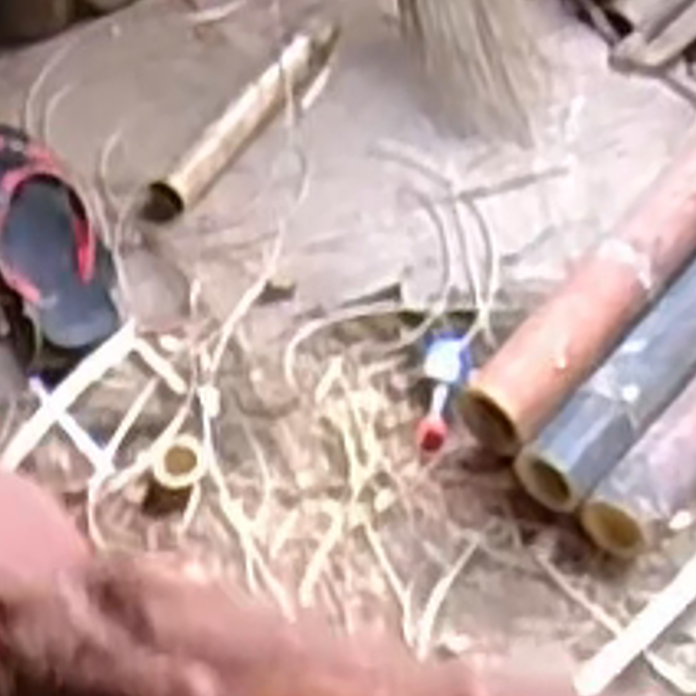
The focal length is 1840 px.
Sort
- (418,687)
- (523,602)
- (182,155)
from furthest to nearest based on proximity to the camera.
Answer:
1. (182,155)
2. (523,602)
3. (418,687)

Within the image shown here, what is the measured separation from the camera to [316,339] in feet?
5.85

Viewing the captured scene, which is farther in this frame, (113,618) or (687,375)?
(687,375)

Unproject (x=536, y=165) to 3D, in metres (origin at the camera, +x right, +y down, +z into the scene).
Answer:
(0.194, -0.189, 1.917)

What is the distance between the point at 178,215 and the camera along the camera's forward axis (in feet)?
6.05

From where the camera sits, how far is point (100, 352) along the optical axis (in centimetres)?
172.5

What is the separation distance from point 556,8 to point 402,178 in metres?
0.31

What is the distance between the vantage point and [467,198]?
6.199 ft

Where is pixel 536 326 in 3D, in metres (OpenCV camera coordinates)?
(0.176, -0.021, 1.761)

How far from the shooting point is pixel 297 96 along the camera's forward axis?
193.2cm

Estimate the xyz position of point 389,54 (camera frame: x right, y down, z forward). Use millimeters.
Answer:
(45, -315, 1970)

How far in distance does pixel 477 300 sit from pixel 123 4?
1.758 feet

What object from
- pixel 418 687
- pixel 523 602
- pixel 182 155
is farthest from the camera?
pixel 182 155

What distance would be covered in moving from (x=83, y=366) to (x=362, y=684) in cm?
129.3

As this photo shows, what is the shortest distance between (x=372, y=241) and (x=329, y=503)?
0.30 metres

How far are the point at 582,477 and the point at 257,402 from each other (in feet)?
1.00

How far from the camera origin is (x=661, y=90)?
1998 mm

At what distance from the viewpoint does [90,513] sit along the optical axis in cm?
167.1

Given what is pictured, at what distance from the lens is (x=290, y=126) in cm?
192.0

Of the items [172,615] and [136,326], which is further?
[136,326]

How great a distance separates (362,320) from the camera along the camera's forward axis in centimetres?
180.0

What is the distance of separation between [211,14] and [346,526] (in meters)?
0.65

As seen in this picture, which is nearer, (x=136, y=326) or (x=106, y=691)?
(x=106, y=691)
